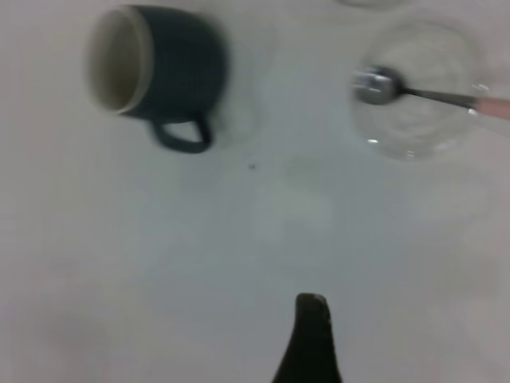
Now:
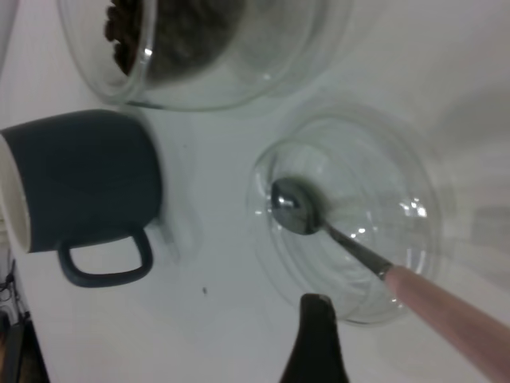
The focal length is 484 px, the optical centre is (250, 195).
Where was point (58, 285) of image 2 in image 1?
[21, 200]
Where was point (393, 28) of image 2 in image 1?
out of view
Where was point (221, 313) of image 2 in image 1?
[267, 182]
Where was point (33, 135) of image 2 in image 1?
[142, 15]
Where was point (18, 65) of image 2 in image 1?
out of view
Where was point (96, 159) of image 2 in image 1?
[186, 45]
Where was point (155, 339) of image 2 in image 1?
[173, 223]
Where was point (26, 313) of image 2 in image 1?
out of view
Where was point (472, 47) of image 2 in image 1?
out of view
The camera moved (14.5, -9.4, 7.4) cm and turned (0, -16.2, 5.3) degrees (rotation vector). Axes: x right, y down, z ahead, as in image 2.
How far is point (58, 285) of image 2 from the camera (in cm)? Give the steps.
Match in image 1: (21, 200)
Lens distortion: small
With the camera's turn undone = (21, 200) rotated by (0, 16.2, -5.3) degrees = (173, 213)
Disparity in x = 173 - 58 = 115 px
Pixels from centre = 173 - 250 = -77 px
Depth = (focal length · move right - pixels from centre · move ahead) / disparity = (484 · 14.5 - (-77) · 7.4) / 115 = (7018 - (-569.8)) / 115 = 7587.8 / 115 = 66.0 cm
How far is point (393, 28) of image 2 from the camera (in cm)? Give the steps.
Match in image 1: out of view, so can't triangulate
Estimated depth ≈ 17.0 cm
